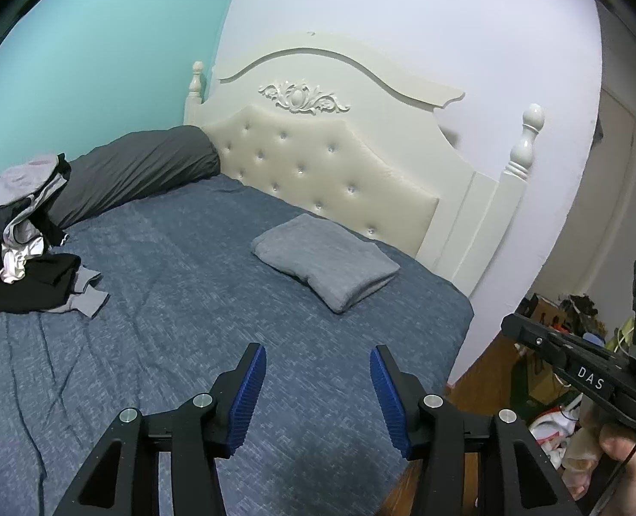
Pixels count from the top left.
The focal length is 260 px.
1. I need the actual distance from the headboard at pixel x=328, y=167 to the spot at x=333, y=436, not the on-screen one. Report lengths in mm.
I get 724 mm.
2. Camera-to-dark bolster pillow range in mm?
It's about 774 mm away.
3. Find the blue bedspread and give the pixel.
x=179, y=312
